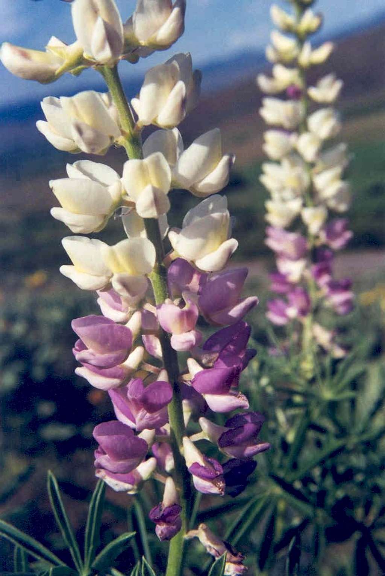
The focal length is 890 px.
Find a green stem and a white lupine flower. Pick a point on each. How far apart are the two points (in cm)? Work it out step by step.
Green stem: at (123, 113), depth ≈ 18.5 cm
White lupine flower: at (79, 122), depth ≈ 18.1 cm
Offset across the image ≈ 0.9 cm
Depth offset = 18.5 - 18.1 = 0.4 cm
Straight-line distance = sqrt(offset across the image^2 + depth offset^2) = sqrt(0.9^2 + 0.4^2) = 1.0 cm
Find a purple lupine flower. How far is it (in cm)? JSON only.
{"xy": [102, 350], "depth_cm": 18.8}
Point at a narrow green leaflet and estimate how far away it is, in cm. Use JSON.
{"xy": [93, 523], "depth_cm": 22.3}
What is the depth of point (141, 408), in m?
0.19
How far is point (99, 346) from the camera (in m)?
0.19
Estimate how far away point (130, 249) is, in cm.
18.2
